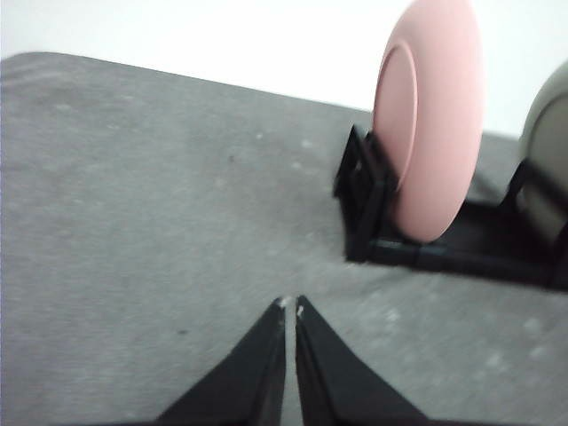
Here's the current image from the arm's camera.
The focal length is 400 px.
Give the along-axis distance from the fingertip plane to the pink plate seen at 430,124.
[A] 60.4 centimetres
[B] 16.4 centimetres
[C] 31.5 centimetres
[B]
Which way is the pink plate seen at 430,124 from the gripper, left or right?
[A] right
[B] left
[A]
